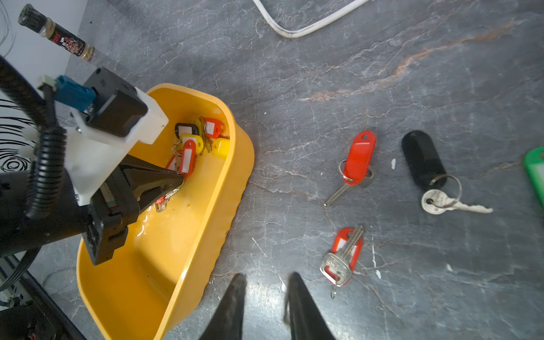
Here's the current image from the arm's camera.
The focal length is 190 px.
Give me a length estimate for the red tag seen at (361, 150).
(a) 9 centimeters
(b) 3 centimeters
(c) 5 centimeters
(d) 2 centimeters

c

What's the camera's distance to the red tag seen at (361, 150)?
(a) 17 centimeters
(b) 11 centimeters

a

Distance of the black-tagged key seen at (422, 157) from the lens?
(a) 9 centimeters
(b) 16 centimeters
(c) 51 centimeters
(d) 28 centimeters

b

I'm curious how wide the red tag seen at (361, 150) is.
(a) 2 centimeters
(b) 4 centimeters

a

